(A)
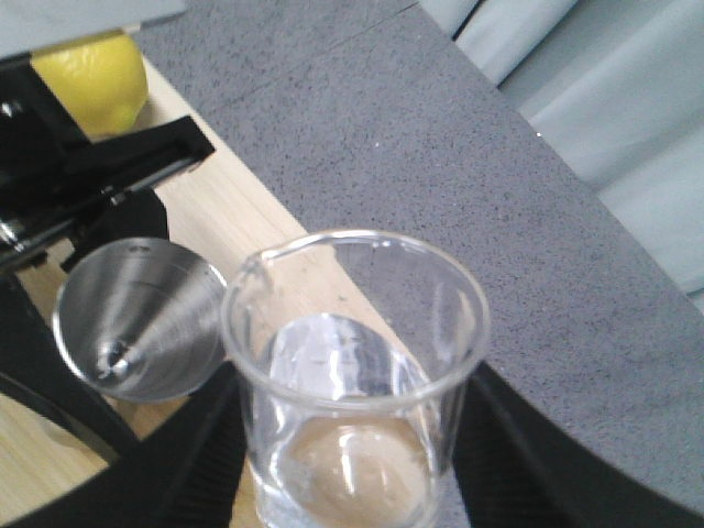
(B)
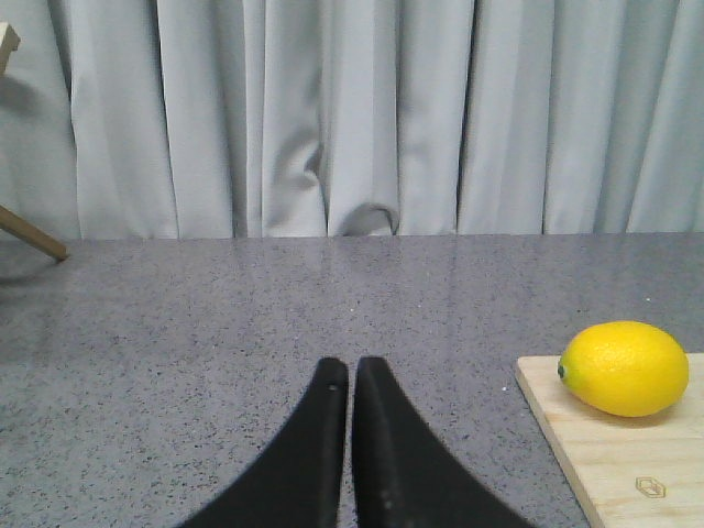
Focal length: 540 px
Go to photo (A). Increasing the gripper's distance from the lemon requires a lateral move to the right.
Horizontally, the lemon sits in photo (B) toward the right.
